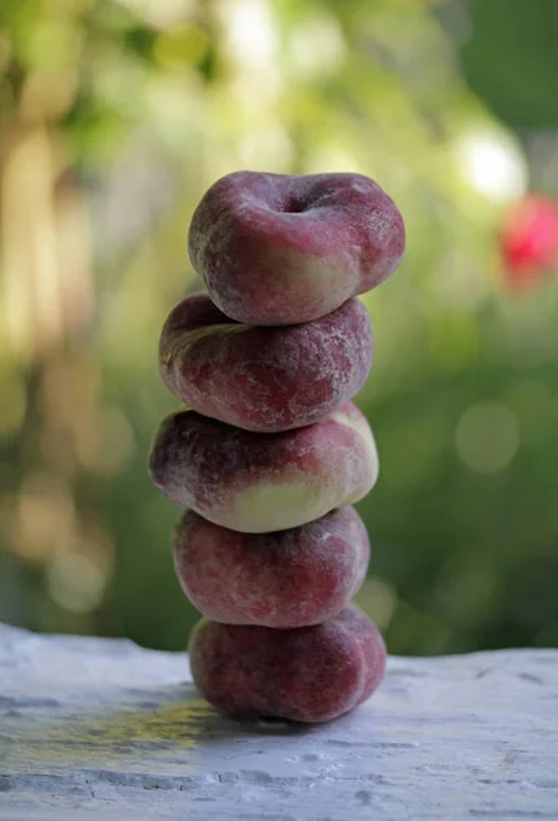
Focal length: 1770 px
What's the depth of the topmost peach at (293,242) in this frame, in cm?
Looking through the camera, the topmost peach at (293,242) is about 48.4 cm away.
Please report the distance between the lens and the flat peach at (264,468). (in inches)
The distance from the camera to the flat peach at (264,468) is 19.8 in.
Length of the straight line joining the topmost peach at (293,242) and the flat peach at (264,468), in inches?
The topmost peach at (293,242) and the flat peach at (264,468) sit about 2.6 in from each other.
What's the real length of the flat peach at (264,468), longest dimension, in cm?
The maximum extent of the flat peach at (264,468) is roughly 6.5 cm.
